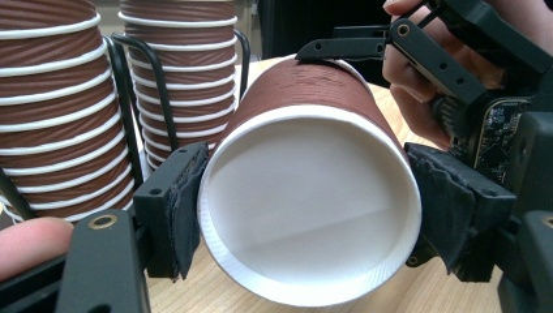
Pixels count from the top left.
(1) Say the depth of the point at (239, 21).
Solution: 186.6 centimeters.
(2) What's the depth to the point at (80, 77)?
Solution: 15.6 centimeters.
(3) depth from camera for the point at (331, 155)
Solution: 7.4 centimeters.
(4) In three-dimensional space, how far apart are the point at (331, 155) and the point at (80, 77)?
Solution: 15.4 centimeters.
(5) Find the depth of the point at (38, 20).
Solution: 13.3 centimeters.
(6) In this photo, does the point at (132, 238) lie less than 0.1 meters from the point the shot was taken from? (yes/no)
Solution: Yes.
